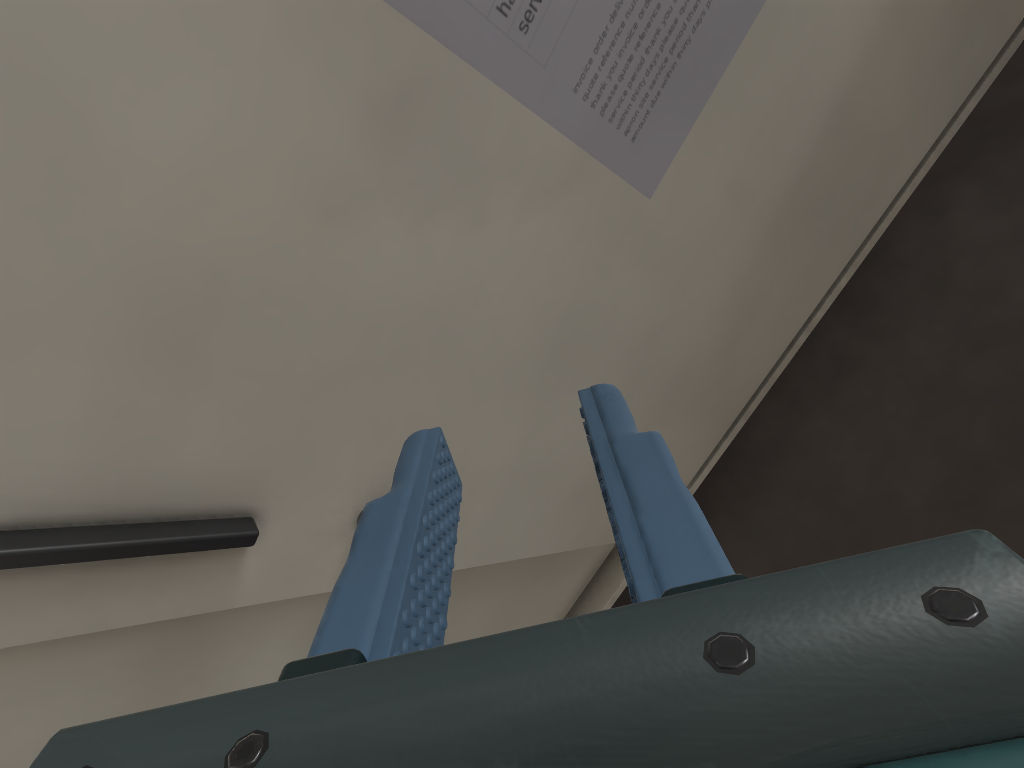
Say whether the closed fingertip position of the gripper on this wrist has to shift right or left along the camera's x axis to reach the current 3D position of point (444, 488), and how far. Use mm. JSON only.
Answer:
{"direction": "left", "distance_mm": 18}

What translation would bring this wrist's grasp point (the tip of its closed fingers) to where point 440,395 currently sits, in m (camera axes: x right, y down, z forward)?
(-0.042, -0.008, 0.167)

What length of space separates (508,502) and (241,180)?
29.7 cm

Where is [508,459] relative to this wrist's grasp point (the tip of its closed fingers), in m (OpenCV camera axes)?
(-0.004, 0.038, 0.244)

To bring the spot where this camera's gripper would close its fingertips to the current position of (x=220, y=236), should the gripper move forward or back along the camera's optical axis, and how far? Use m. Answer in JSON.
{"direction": "forward", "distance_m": 0.051}

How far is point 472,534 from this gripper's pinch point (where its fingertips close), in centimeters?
29.1

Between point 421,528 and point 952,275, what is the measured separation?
72.6 centimetres

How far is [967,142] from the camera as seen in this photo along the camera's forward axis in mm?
621

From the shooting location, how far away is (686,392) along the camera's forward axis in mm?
509

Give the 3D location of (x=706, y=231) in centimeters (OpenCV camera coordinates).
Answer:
(13.4, -10.5, 38.6)

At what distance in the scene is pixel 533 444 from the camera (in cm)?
40.5

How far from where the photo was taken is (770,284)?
1.605 ft

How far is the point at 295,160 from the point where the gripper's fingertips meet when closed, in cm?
13.6

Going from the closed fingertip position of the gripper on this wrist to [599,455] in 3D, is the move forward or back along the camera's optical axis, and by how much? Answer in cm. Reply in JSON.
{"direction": "back", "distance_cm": 3.7}

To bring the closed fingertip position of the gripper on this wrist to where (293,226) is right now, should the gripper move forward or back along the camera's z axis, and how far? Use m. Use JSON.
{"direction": "forward", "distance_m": 0.065}

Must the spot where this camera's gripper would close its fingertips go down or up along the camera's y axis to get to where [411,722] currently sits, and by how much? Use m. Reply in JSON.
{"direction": "down", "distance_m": 0.019}

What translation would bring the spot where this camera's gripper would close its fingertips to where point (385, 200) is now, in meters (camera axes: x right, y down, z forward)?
(-0.054, -0.091, 0.082)

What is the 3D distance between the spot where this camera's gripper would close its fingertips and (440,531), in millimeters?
38

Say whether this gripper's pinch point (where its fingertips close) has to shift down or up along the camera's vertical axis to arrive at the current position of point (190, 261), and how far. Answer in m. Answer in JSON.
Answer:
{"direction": "up", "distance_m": 0.059}

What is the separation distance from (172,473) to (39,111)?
14.6cm
